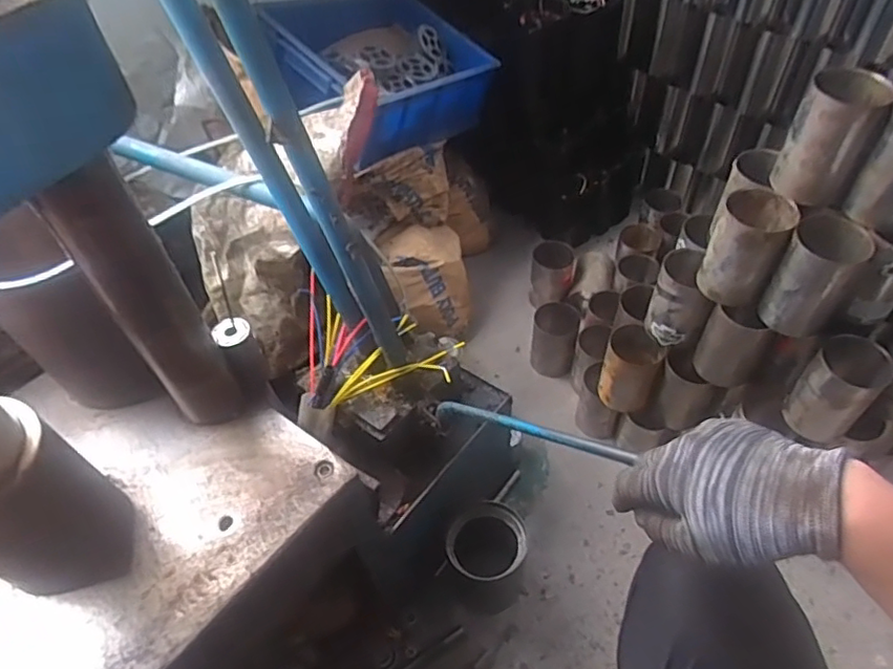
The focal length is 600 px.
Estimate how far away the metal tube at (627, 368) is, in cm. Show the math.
Edges: (643, 326), (617, 412)
Physical size ≈ 15.3 cm
Size in the image = √((643 - 617)² + (412 - 326)²) = 90 px
Distance from the camera = focal length · physical size / size in the image = 600 · 15.3 / 90 = 102.0 cm
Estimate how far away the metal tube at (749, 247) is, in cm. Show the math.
Edges: (771, 190), (714, 303)
Physical size ≈ 17.3 cm
Size in the image = √((771 - 714)² + (303 - 190)²) = 127 px
Distance from the camera = focal length · physical size / size in the image = 600 · 17.3 / 127 = 81.7 cm
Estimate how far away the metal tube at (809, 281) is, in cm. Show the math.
Edges: (844, 216), (780, 335)
Physical size ≈ 17.5 cm
Size in the image = √((844 - 780)² + (335 - 216)²) = 135 px
Distance from the camera = focal length · physical size / size in the image = 600 · 17.5 / 135 = 77.8 cm
